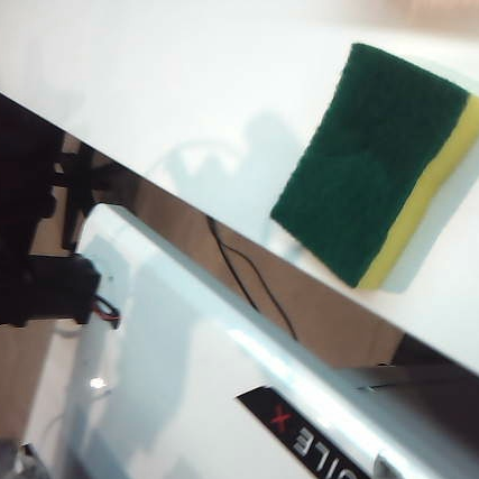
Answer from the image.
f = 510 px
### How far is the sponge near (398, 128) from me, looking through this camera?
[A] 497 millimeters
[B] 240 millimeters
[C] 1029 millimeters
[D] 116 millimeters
B

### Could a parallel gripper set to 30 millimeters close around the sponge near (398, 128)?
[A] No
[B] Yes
A

